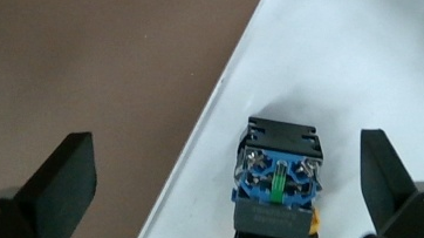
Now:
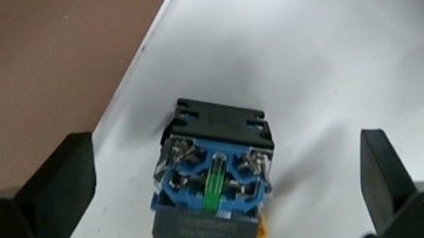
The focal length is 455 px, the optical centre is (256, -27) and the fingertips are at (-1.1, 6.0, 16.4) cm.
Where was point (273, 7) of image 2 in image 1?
[321, 48]
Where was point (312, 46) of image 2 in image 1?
[352, 77]
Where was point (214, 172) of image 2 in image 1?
[278, 175]
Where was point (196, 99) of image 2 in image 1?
[262, 117]
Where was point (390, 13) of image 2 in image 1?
[416, 51]
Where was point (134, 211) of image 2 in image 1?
[218, 202]
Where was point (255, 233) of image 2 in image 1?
[310, 221]
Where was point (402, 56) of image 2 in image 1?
out of view
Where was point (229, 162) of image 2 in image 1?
[289, 167]
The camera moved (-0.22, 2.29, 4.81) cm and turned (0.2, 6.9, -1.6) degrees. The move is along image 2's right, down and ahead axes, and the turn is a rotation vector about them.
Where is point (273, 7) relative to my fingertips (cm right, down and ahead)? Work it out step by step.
In image 1: (321, 48)
Lens distortion: small
Without the rotation = (321, 48) rotated by (-0.2, -6.9, 1.6) degrees = (264, 50)
Parallax in y = 50 − 7 = 43 px
Pixels from centre = 50 − (-27) = 77 px
Depth = (focal length × move down − pixels from centre × move ahead) ÷ parallax = (455 × 2.29 − 77 × 4.81) ÷ 43 = (1041.95 − 370.37) ÷ 43 = 671.58 ÷ 43 = 15.6 cm
Right of the camera = (x − centre x) × depth ÷ focal length = (273 − 256) × 15.6 ÷ 455 = 0.6 cm
Down from the camera = (y − centre y) × depth ÷ focal length = (7 − (-27)) × 15.6 ÷ 455 = 1.2 cm
From the fingertips = (right, down, depth) − fingertips = (0.6, 1.2, 15.6) − (-1.1, 6.0, 16.4) = (1.7, -4.8, -0.8) cm
Between the fingers? no
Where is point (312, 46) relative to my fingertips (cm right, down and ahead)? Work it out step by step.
In image 1: (352, 77)
Lens distortion: small
Without the rotation = (352, 77) rotated by (-0.2, -6.9, 1.6) degrees = (293, 79)
Parallax in y = 79 − 46 = 33 px
Pixels from centre = 79 − (-27) = 106 px
Depth = (focal length × move down − pixels from centre × move ahead) ÷ parallax = (455 × 2.29 − 106 × 4.81) ÷ 33 = (1041.95 − 509.86) ÷ 33 = 532.09 ÷ 33 = 16.1 cm
Right of the camera = (x − centre x) × depth ÷ focal length = (312 − 256) × 16.1 ÷ 455 = 2.0 cm
Down from the camera = (y − centre y) × depth ÷ focal length = (46 − (-27)) × 16.1 ÷ 455 = 2.6 cm
From the fingertips = (right, down, depth) − fingertips = (2.0, 2.6, 16.1) − (-1.1, 6.0, 16.4) = (3.1, -3.4, -0.3) cm
Between the fingers? no
